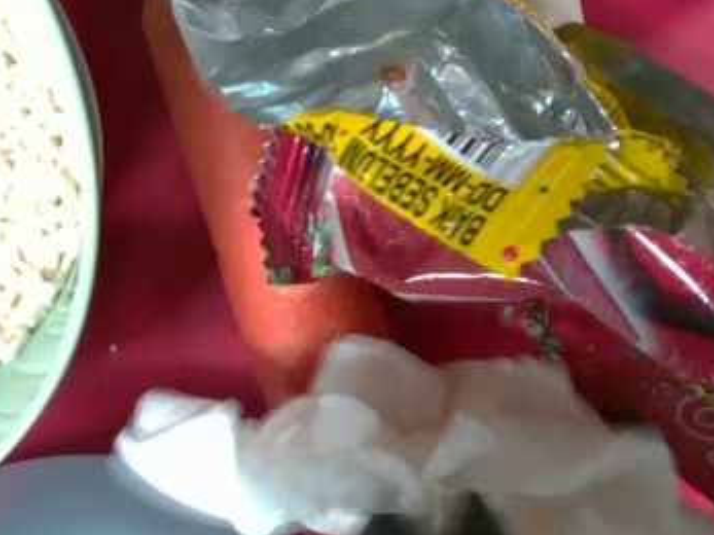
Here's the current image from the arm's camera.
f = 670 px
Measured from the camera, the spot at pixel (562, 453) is 4in away.
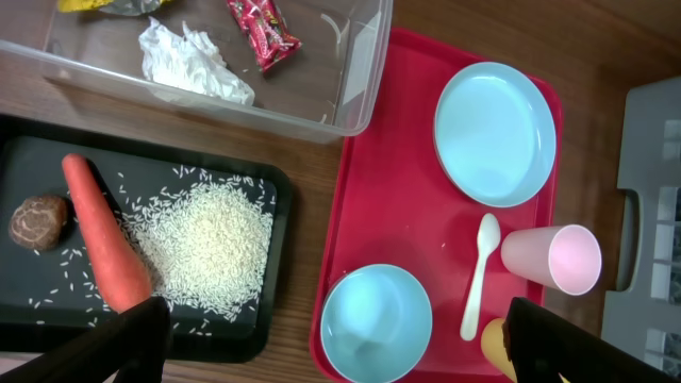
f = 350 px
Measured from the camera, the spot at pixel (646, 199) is 19in away.
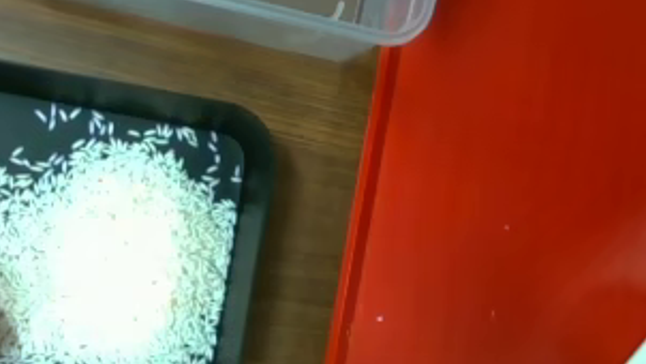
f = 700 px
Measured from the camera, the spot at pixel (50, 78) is 14in away.
